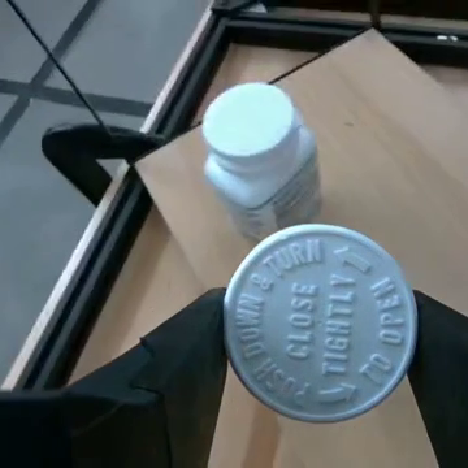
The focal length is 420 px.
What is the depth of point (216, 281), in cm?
23.4
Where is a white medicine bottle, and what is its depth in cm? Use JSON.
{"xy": [261, 164], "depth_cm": 17.1}
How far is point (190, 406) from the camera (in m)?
0.073
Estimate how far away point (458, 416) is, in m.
0.077
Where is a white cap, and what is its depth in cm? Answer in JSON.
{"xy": [320, 317], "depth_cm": 9.3}
